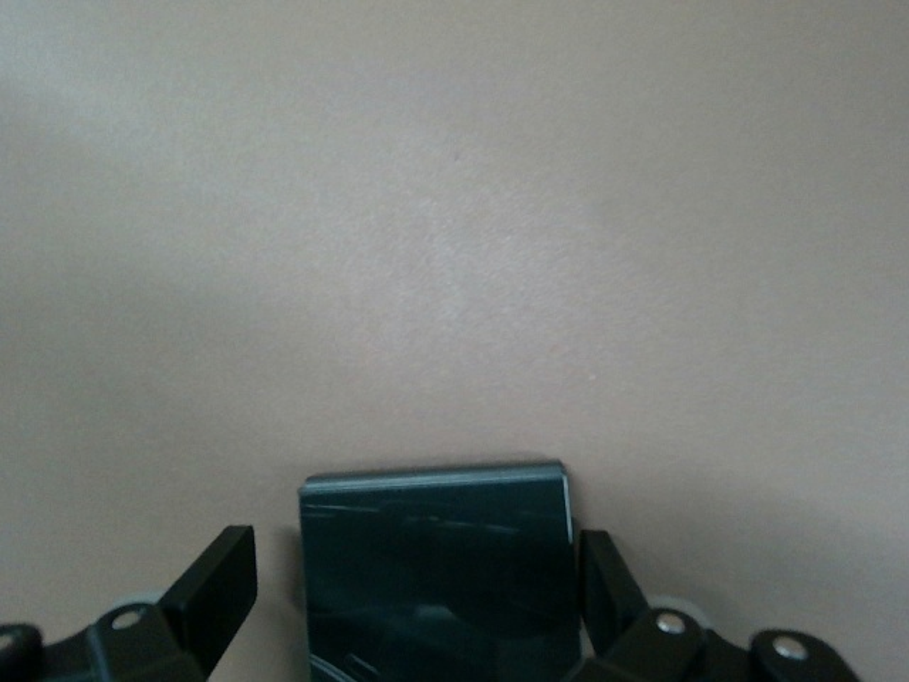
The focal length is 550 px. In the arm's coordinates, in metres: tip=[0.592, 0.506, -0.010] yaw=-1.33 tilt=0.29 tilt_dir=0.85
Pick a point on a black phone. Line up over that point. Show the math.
Black phone: at (433, 569)
Spot straight below the gripper: (421, 543)
Offset right in the image ≈ 0.008 m
Offset up in the image ≈ -0.002 m
Image right, in the arm's axes = (cos(yaw), sin(yaw)) = (cos(-1.33), sin(-1.33)) = (0.238, -0.971)
Image up, in the arm's axes = (-sin(yaw), cos(yaw)) = (0.971, 0.238)
Move = offset right * image right + offset up * image up = 0.008 * (0.238, -0.971) + (-0.002) * (0.971, 0.238) = (0.000, -0.008) m
Target = tip + move = (0.592, 0.506) + (0.000, -0.008) = (0.592, 0.498) m
Distance to move = sqrt(0.000^2 + (-0.008)^2) = 0.008 m
Lined up before moving (within 0.02 m)? 0.008 < 0.02, so yes
